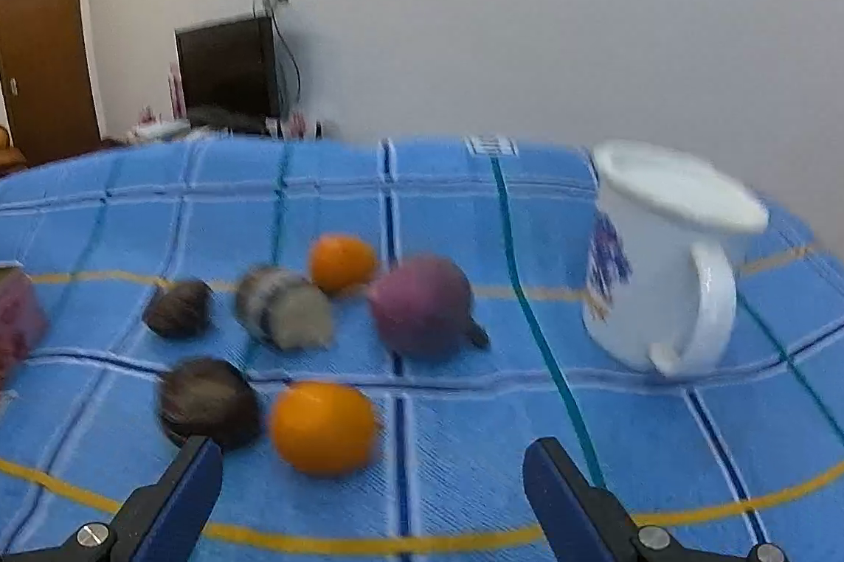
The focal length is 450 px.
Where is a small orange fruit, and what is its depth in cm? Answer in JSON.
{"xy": [322, 425], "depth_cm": 15.6}
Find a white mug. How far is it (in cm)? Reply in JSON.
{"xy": [674, 223], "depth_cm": 15.9}
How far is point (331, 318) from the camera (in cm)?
22.9
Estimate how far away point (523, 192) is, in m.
0.288
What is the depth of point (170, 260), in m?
0.294
